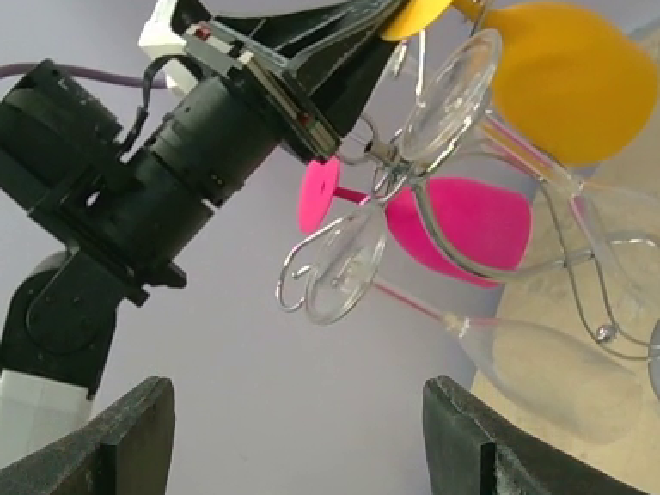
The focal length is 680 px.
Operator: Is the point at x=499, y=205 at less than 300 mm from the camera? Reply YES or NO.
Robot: NO
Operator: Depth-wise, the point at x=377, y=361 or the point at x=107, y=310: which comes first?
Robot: point at x=107, y=310
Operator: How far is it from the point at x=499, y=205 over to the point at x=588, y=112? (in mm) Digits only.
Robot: 142
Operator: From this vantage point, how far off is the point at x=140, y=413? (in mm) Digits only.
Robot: 116
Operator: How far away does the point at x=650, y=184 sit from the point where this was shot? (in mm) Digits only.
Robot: 701
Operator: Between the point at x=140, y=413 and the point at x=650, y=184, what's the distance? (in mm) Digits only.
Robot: 692
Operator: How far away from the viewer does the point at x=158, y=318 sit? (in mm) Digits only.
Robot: 753
